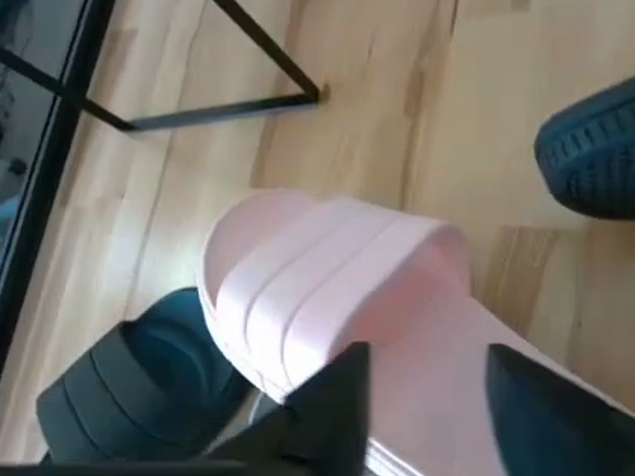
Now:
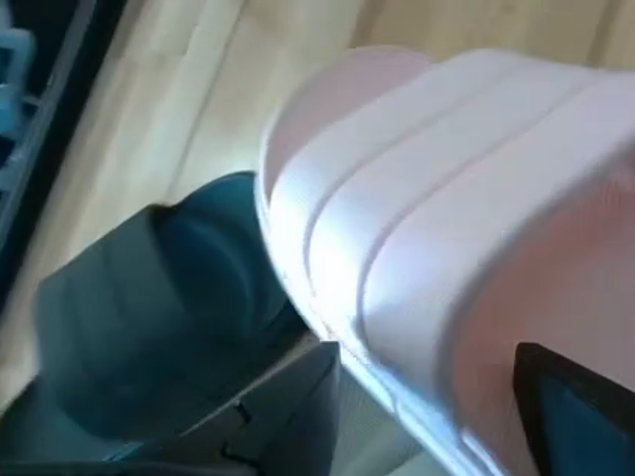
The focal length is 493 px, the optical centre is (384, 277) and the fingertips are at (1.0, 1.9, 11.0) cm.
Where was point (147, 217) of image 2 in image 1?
[119, 331]
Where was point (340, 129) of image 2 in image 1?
[261, 251]
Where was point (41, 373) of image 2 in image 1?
[48, 457]
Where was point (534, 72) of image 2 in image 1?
[366, 213]
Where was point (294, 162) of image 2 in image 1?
[231, 276]
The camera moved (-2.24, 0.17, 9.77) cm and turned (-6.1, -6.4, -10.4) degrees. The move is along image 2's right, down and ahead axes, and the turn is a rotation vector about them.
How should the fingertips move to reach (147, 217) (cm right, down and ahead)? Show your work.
In image 1: (119, 331)
Lens distortion: small
Without the rotation = (119, 331) rotated by (6.1, 6.4, 10.4) degrees = (186, 236)
Shift in x = 186 − 147 = 39 px
Pixels from centre = 186 − 384 = -198 px
Depth = (focal length × move right − pixels from centre × move ahead) ÷ shift = (493 × (-2.24) − (-198) × 9.77) ÷ 39 = (-1104.32 − (-1934.46)) ÷ 39 = 830.14 ÷ 39 = 21.3 cm
Right of the camera = (x − centre x) × depth ÷ focal length = (147 − 384) × 21.3 ÷ 493 = -10.2 cm
Down from the camera = (y − centre y) × depth ÷ focal length = (217 − 277) × 21.3 ÷ 493 = -2.6 cm
From the fingertips = (right, down, depth) − fingertips = (-10.2, -2.6, 21.3) − (1.0, 1.9, 11.0) = (-11.2, -4.5, 10.3) cm
Between the fingers? no
